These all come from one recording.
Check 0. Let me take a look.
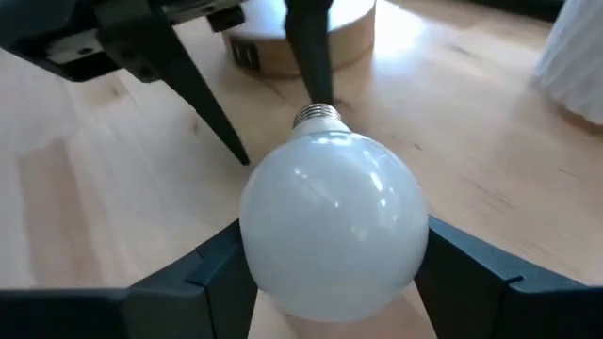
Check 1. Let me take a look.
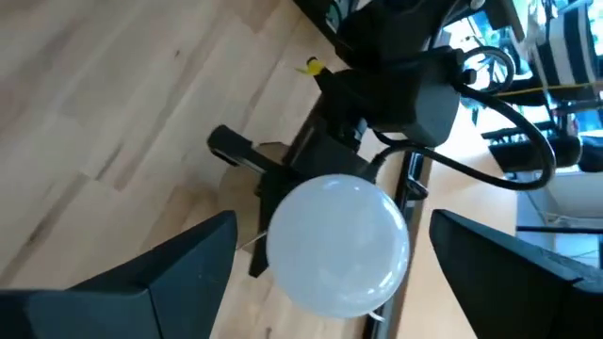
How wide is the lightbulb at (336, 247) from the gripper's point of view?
Around 6.5 cm

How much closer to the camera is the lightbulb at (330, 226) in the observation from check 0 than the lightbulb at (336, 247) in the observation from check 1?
5.9 cm

